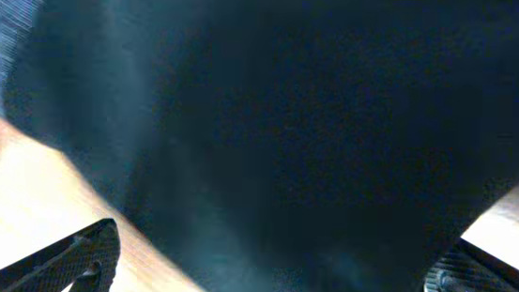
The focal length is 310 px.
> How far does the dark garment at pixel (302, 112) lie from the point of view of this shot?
about 5 inches
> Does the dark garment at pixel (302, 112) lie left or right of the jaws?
right
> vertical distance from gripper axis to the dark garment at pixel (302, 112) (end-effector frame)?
up by 1 inch
